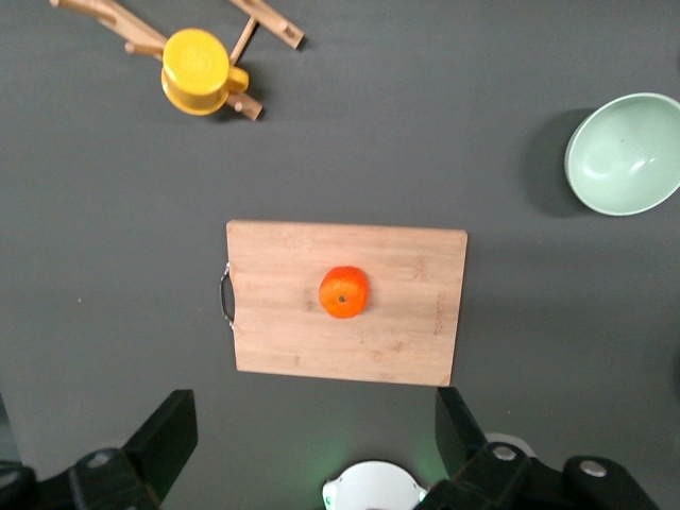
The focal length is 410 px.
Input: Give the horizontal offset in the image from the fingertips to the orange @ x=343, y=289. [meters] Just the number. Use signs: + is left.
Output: -0.010
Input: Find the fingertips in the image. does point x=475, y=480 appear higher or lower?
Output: lower
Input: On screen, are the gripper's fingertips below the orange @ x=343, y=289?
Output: yes
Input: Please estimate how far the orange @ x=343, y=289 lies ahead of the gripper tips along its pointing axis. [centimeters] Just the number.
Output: 36.4
